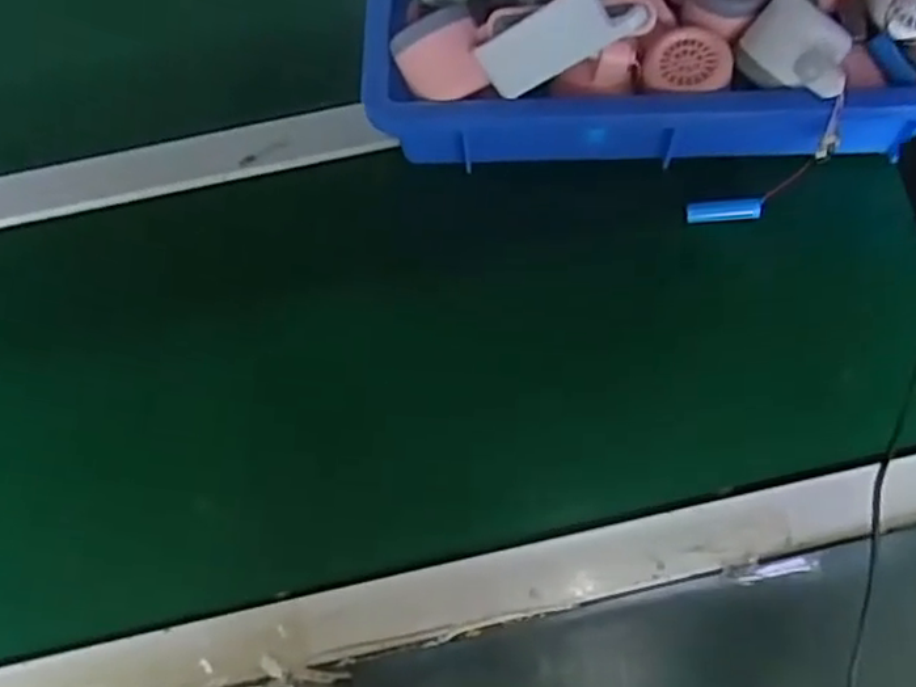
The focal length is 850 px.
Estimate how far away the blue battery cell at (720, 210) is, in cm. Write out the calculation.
Edges: (685, 213), (763, 208)
Actual span ≈ 5.4 cm
Span in pixels = sqrt((763 - 685)^2 + (213 - 208)^2) = 78 px
Distance from the camera = focal length * actual span / span in pixels = 850 * 5.4 / 78 = 58.8 cm
